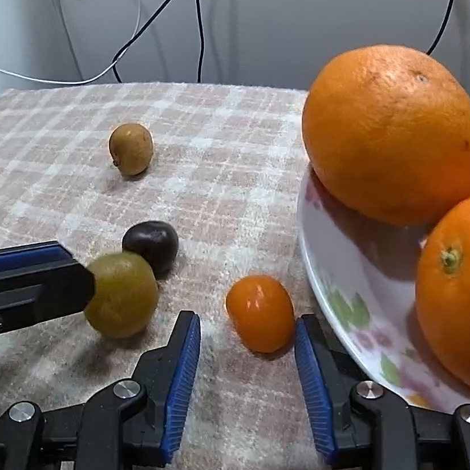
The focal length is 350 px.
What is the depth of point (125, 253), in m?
0.125
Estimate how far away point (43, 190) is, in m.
0.199
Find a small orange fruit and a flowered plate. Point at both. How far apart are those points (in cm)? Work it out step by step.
Small orange fruit: pixel (261, 313), depth ≈ 11.9 cm
Flowered plate: pixel (361, 331), depth ≈ 9.9 cm
Difference in the image plane ≈ 2.9 cm
Depth difference = 11.9 − 9.9 = 2.0 cm
Total distance = √(difference in the image plane² + depth difference²) = √(2.9² + 2.0²) = 3.5 cm
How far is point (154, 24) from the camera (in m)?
0.387
